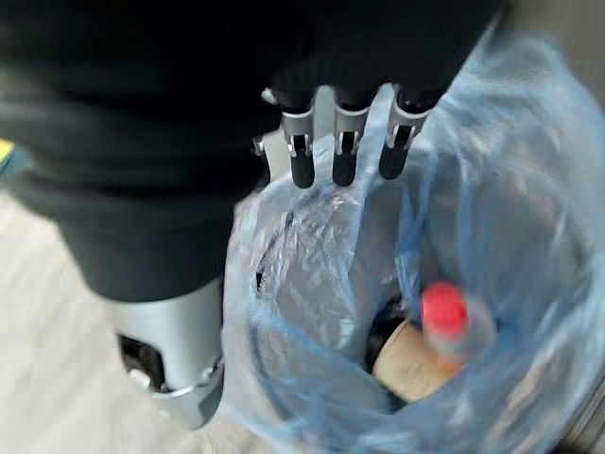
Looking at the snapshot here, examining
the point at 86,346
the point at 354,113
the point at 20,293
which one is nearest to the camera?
the point at 354,113

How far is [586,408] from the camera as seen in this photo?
0.232 meters

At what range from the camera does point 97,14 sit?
77 millimetres

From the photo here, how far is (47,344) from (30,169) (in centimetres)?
84.3

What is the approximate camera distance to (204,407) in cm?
20.5

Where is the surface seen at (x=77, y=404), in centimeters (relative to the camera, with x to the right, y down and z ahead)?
(-41.3, 31.9, 58.2)

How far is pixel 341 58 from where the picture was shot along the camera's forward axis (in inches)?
2.82

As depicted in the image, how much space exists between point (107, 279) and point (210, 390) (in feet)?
0.344

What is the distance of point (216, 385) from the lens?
207 millimetres

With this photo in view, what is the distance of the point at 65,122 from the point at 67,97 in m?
0.030

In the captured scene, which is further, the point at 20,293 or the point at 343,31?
the point at 20,293

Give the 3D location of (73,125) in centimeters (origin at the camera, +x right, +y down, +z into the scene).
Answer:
(-9.6, -5.1, 13.3)

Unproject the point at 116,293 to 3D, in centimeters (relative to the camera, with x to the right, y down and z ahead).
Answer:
(-8.8, 2.7, 15.3)

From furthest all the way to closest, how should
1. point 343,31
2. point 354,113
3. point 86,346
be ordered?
point 86,346 > point 354,113 > point 343,31

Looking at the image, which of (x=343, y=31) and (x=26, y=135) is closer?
(x=343, y=31)

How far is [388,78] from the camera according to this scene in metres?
0.077

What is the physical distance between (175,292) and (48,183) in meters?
0.073

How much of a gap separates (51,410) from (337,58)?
2.730ft

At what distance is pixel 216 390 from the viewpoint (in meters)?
0.207

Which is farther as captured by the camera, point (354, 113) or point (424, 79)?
point (354, 113)

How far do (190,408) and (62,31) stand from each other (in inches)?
8.06

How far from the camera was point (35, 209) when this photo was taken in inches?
4.69

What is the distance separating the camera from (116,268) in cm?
14.2
